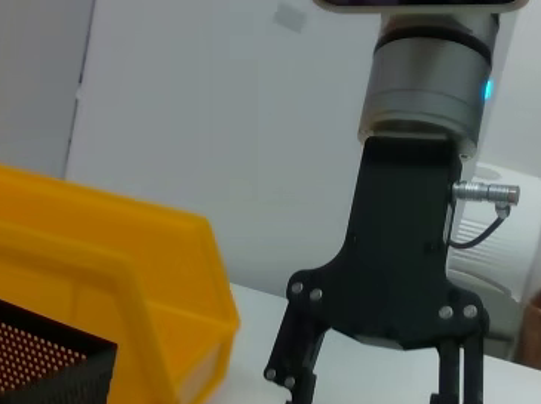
the depth at the plain pale grey wall at (171, 61)? (Unit: mm) Answer: 892 mm
If I'm looking through this camera, how far away is pixel (143, 258)? (Unit: mm) Answer: 554 mm
How much further from the lens than pixel (329, 284) is pixel (338, 132)? (Unit: mm) Answer: 492 mm
What is the distance between the camera and pixel (417, 88)? (Unit: mm) Answer: 379 mm
How far into the scene is pixel (45, 33), counting from the camera? (Unit: mm) Answer: 814 mm
Q: distance between pixel (414, 40) and the plain pale grey wall at (171, 61)? (Unit: mm) Answer: 539 mm
How far away does pixel (344, 25) sit from the point where this was shot? (Unit: mm) Answer: 862 mm
Need depth of pixel (414, 40) from the camera. (Unit: mm) Answer: 381 mm
